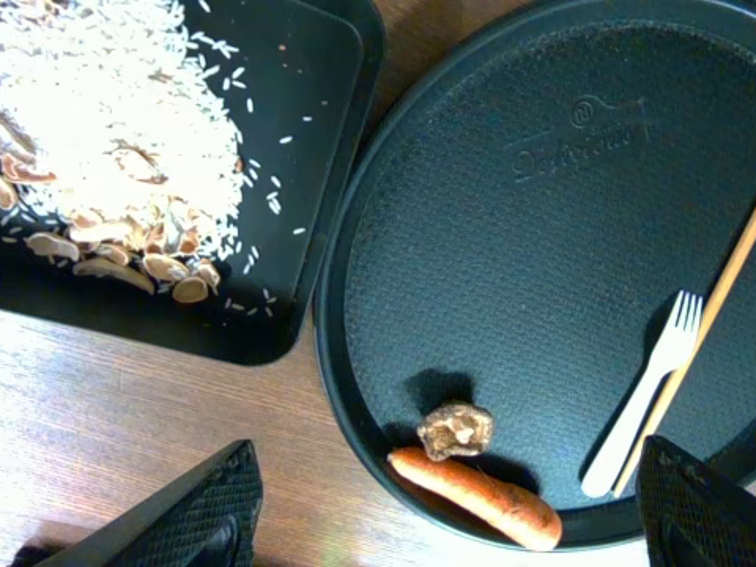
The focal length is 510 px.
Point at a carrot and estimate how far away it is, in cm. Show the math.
Pixel: (500, 501)
Edge pixels: (466, 510), (486, 476)
Size in pixels = √((486 - 466)² + (510 - 476)²) = 39 px
Real size ≈ 2.5 cm
Distance = focal length × real size / size in pixels = 510 × 2.5 / 39 = 32.7 cm
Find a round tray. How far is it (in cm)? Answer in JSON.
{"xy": [572, 158], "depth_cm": 29.2}
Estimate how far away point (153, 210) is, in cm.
26.1
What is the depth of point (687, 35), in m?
0.279
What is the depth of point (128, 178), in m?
0.252
